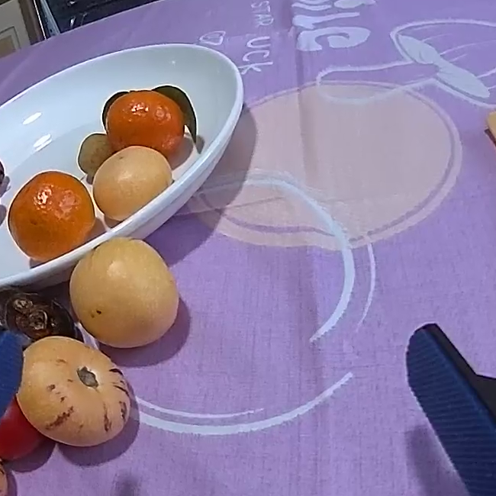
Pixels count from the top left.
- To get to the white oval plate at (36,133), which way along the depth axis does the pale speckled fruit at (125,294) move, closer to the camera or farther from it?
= farther
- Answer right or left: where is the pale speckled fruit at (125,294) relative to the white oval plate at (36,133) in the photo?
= right
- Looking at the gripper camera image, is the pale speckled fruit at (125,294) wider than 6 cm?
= No.
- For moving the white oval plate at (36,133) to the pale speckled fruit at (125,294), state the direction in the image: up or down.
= down
